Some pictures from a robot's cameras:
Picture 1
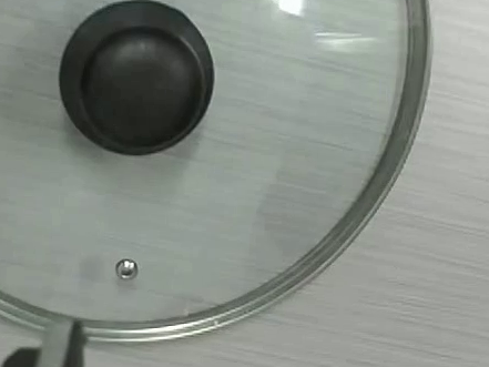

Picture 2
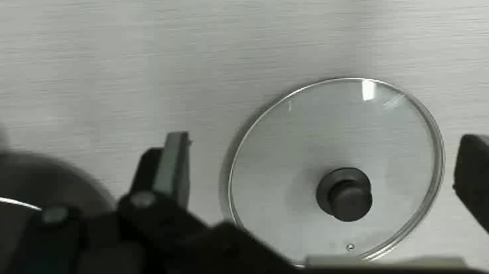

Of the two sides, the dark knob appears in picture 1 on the left.
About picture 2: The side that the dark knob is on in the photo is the right.
